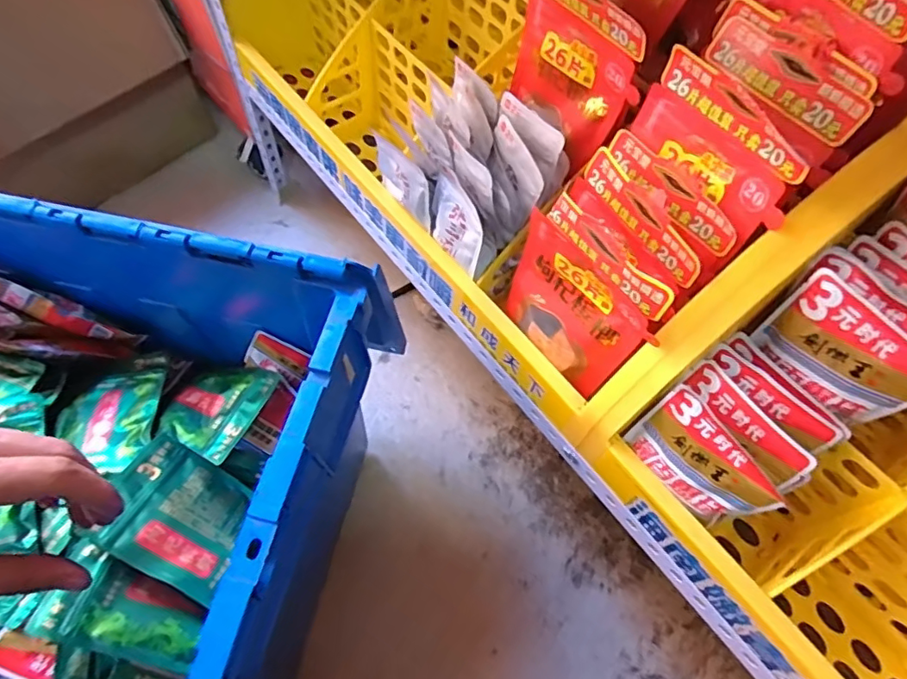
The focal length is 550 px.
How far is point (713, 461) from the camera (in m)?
0.40
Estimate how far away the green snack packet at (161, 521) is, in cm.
43.3
